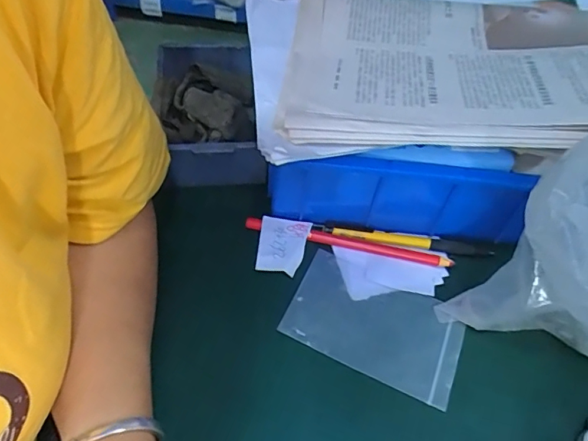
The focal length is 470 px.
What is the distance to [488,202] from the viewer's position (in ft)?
1.134

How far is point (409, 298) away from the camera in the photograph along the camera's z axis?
0.356 meters

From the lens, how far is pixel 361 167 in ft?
1.063

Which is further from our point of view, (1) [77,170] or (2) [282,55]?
(2) [282,55]

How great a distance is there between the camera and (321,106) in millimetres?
326

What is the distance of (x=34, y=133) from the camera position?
0.182 meters

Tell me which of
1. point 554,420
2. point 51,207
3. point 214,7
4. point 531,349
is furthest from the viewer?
point 214,7

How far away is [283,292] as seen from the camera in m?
0.355

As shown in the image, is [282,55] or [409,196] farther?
[282,55]

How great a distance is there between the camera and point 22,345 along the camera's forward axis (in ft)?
0.668

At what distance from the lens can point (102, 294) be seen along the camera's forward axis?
268mm

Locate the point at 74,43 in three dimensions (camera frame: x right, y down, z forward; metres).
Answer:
(-0.091, -0.074, 0.195)

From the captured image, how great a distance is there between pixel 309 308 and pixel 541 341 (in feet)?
0.564

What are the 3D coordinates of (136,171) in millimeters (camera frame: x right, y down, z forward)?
(-85, -27, 254)

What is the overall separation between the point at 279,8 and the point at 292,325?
1.003 feet

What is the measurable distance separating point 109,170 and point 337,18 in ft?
0.997

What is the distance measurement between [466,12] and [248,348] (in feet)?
1.148

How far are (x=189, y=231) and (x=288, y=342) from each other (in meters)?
0.119

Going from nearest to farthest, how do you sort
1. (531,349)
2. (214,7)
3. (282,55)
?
(531,349) < (282,55) < (214,7)

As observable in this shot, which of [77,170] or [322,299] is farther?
[322,299]

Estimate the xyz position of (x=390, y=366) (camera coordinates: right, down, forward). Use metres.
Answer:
(0.066, 0.100, 0.321)

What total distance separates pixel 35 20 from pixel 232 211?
0.768 feet

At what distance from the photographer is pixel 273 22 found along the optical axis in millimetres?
436
